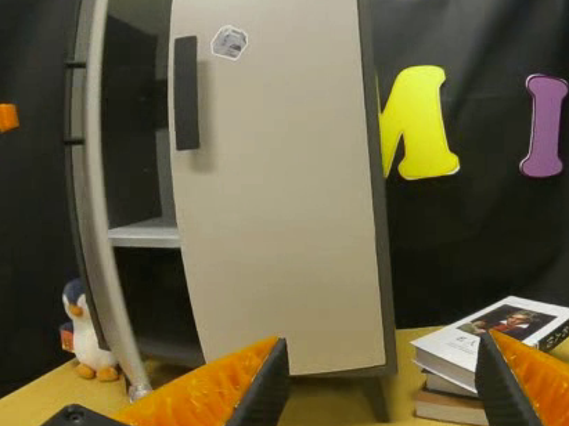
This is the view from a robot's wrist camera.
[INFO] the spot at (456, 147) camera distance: 36.0 in.
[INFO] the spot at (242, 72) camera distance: 17.6 in.
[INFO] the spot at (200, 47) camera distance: 17.7 in.
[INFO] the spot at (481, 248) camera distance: 37.0 in.
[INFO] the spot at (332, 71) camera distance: 17.1 in.
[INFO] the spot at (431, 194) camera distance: 37.2 in.
